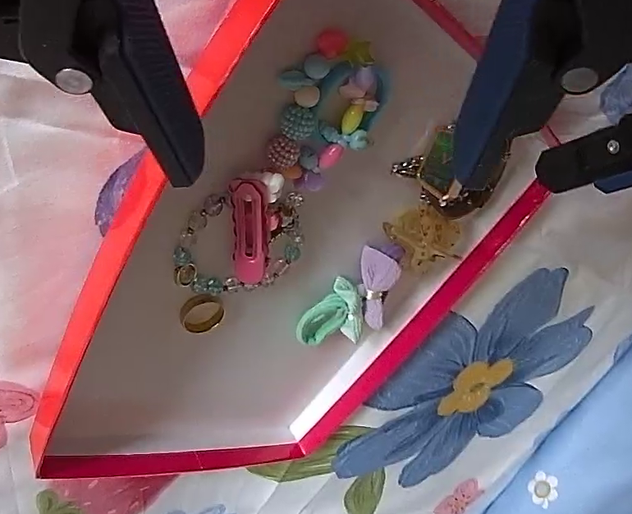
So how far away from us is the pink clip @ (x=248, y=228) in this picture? 0.21 meters
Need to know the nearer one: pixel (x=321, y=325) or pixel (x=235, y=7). pixel (x=235, y=7)
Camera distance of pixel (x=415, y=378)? 0.38 meters
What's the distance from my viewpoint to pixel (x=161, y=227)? 0.20 meters
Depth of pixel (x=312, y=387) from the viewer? 0.35 meters
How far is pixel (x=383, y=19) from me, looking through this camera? 0.18 meters
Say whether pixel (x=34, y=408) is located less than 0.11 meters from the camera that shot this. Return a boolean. false
